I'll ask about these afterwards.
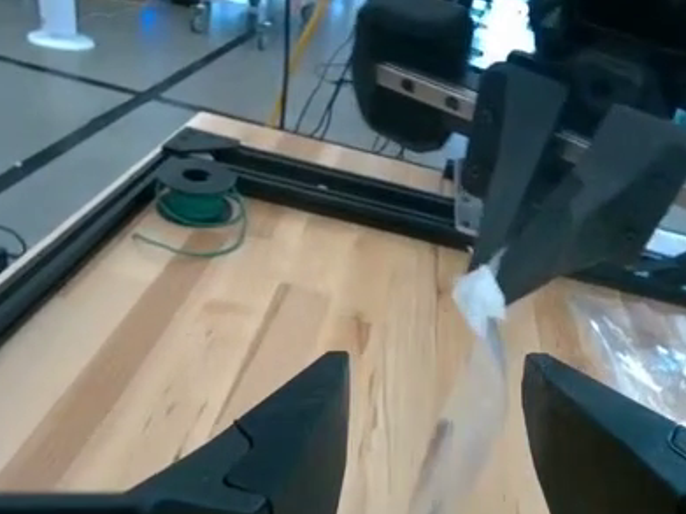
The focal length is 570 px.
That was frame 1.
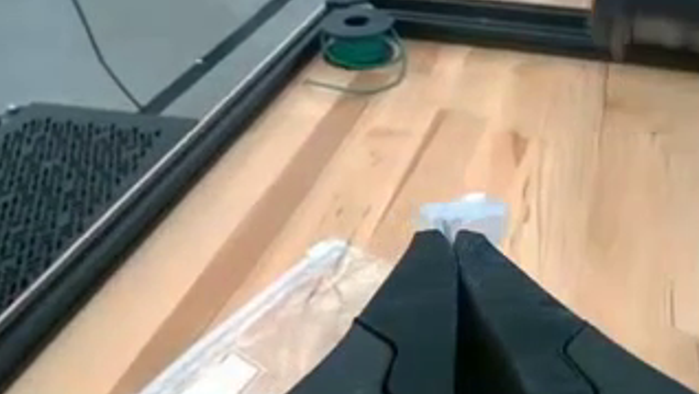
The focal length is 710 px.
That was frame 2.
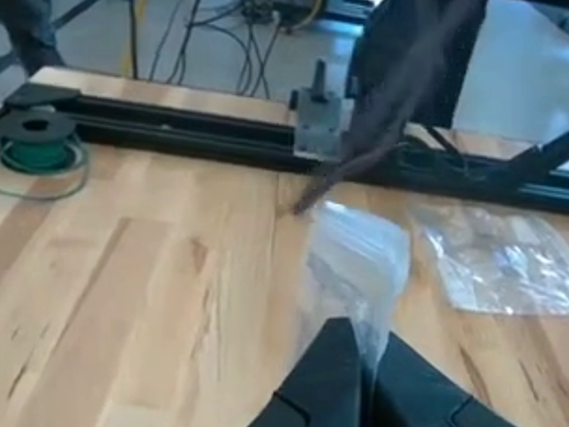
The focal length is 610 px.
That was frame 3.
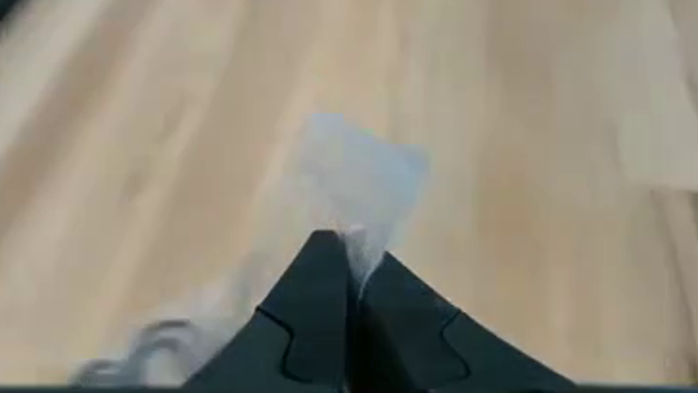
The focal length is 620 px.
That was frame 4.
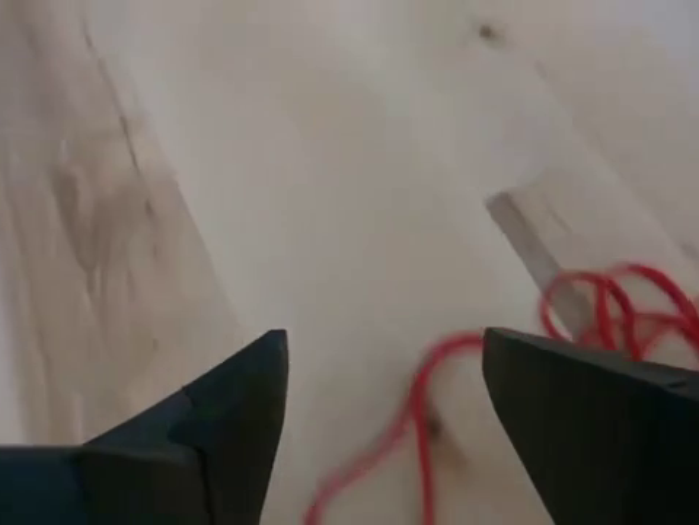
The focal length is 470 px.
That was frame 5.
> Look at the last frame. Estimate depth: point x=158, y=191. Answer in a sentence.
It's 17.0 cm away.
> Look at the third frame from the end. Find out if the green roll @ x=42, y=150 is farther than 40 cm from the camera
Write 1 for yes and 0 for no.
1
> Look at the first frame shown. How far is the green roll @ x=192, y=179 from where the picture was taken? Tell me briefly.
53.3 cm, roughly.
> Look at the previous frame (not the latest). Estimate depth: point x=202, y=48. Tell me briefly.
About 31.9 cm from the camera.
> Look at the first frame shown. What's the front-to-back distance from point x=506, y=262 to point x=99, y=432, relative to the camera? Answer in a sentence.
Depth difference is 15.5 cm.
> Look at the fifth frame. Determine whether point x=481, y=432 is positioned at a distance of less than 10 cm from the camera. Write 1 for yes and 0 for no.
0
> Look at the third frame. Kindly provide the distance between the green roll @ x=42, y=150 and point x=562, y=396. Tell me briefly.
Straight line: 47.6 cm.
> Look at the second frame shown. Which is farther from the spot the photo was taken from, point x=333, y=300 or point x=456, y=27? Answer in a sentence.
It's point x=456, y=27.
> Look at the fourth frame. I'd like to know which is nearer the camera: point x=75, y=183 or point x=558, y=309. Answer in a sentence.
Point x=558, y=309 is nearer.
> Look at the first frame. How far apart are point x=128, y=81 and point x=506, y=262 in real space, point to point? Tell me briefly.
Just about 305.3 cm.
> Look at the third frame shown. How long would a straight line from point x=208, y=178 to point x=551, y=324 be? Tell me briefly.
Best guess: 33.7 cm.
